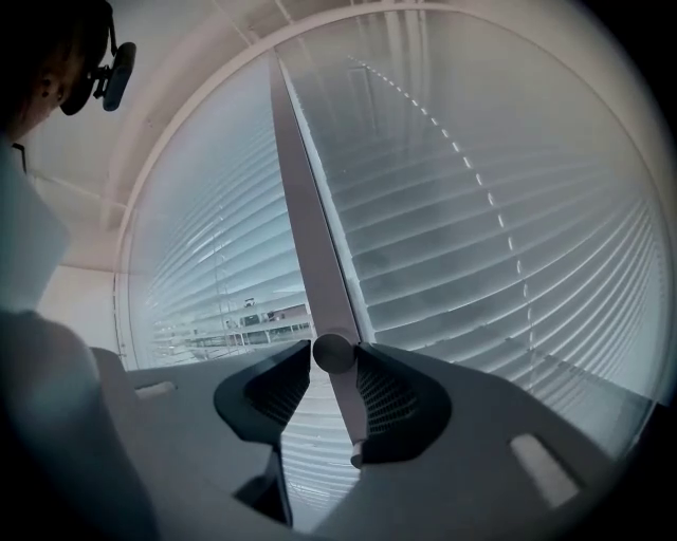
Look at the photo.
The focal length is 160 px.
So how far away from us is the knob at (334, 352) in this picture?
About 9.8 centimeters.

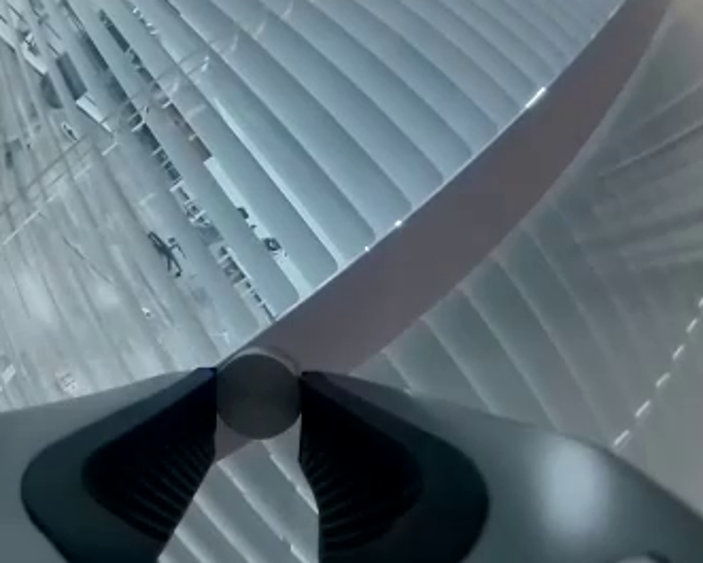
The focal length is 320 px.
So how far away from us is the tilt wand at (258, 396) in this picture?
About 10.5 centimeters.

